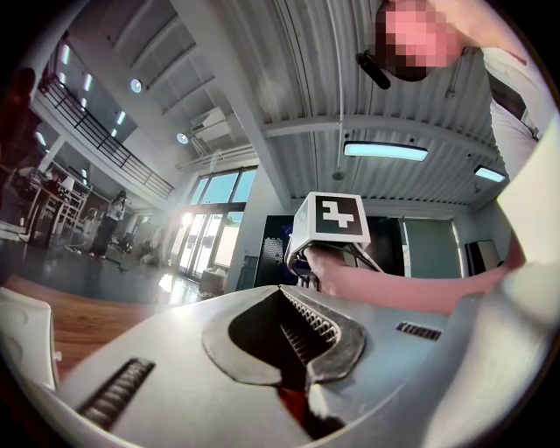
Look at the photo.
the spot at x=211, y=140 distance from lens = 4681 millimeters.
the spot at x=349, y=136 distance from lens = 1591 millimeters.
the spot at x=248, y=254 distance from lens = 3142 millimeters.
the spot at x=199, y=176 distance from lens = 6051 millimeters.
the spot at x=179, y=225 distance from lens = 4940 millimeters.
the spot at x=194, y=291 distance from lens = 3197 millimeters.
